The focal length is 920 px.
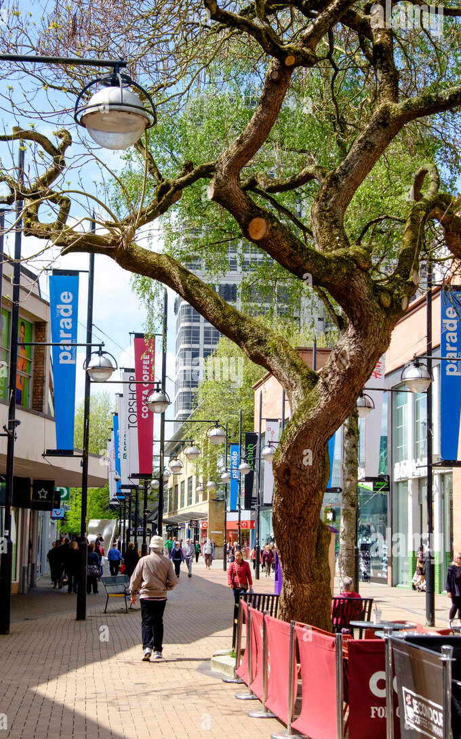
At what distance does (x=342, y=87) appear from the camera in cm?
1763

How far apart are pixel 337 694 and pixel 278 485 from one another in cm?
338

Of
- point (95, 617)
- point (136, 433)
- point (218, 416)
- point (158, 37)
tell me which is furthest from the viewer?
point (218, 416)

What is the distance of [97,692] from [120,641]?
542 cm

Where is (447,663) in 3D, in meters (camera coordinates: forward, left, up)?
(5.92, -1.40, -1.90)

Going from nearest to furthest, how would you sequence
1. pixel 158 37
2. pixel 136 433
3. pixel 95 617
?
pixel 158 37
pixel 95 617
pixel 136 433

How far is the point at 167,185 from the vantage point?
1152cm

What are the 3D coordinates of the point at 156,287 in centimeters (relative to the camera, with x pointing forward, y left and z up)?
(2214, 176, 196)

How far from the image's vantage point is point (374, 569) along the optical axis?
40830mm

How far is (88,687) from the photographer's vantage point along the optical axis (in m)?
11.1

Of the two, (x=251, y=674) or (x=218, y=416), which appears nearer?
(x=251, y=674)

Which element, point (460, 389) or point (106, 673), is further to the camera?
point (460, 389)

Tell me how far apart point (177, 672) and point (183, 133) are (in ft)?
39.4

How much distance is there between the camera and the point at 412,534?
37116mm

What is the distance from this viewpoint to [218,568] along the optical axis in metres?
59.5

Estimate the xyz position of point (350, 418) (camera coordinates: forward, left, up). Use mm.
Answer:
(17449, -2256, -923)

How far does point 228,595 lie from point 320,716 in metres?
23.2

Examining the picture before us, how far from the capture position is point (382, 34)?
11.6 m

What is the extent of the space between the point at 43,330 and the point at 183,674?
17650 mm

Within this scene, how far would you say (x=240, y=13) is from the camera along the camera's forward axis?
11.5 m

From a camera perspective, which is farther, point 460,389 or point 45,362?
point 45,362

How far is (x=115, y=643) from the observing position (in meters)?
15.9

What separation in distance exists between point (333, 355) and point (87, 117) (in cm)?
423
